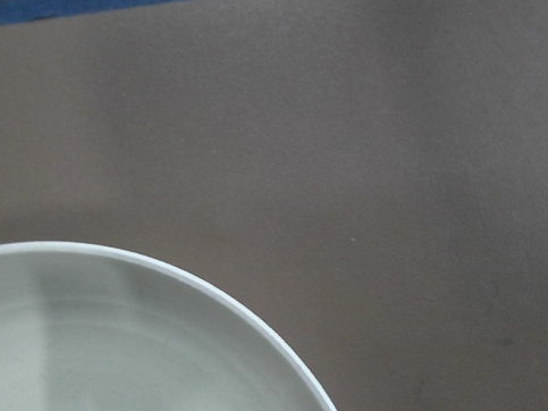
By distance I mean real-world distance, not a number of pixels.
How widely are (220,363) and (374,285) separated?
0.059 metres

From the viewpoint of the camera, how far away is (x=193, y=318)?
0.571 ft

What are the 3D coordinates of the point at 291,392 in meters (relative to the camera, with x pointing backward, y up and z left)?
(-0.169, -0.061, -0.006)

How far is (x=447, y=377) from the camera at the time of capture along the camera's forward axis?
0.178 meters

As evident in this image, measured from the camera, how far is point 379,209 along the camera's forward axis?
0.183 metres

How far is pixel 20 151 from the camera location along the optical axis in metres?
0.187

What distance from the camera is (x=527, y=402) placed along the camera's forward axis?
177 millimetres

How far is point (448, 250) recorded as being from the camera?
182 mm

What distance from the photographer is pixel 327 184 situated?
0.184 meters

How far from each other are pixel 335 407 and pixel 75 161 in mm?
125

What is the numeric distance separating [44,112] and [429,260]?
0.146 metres

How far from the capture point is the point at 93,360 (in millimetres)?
175

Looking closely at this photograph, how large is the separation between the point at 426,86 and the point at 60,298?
0.475 feet

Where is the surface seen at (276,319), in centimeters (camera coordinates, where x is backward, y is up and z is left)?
(-18.1, -4.0, -0.1)

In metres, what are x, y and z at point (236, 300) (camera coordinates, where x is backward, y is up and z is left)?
(-0.181, -0.033, 0.013)

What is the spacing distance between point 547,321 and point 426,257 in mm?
46

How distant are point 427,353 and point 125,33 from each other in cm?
15.5

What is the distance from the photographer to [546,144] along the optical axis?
18.4cm
